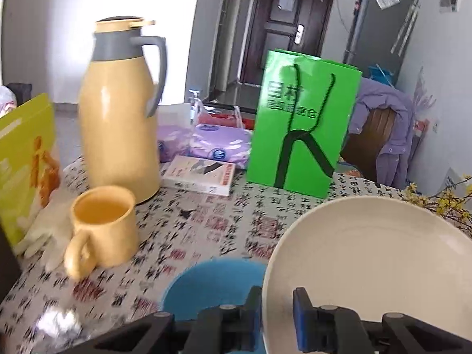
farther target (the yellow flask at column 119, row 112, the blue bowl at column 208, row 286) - the yellow flask
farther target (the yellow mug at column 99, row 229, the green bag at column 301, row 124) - the green bag
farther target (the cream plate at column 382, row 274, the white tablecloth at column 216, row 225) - the white tablecloth
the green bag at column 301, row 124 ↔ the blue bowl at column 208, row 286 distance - 13.9in
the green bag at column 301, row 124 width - 6.8in
